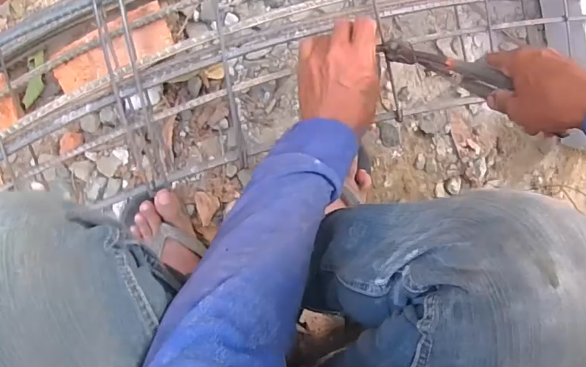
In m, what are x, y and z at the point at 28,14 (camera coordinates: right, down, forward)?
(-0.364, -0.238, 0.511)

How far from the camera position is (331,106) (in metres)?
0.446

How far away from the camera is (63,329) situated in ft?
0.683

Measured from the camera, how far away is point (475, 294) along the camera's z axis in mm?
198

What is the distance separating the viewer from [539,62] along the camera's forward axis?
330mm

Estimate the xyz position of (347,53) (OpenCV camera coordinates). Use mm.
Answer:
(51, -128, 430)

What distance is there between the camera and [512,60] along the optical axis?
36.2cm

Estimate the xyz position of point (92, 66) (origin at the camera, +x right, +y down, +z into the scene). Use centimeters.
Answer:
(-25.9, -15.5, 53.0)

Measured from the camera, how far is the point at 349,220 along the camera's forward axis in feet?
1.470

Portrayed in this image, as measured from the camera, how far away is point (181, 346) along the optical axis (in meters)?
0.255

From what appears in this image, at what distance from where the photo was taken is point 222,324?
27.3 cm

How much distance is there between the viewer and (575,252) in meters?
0.189
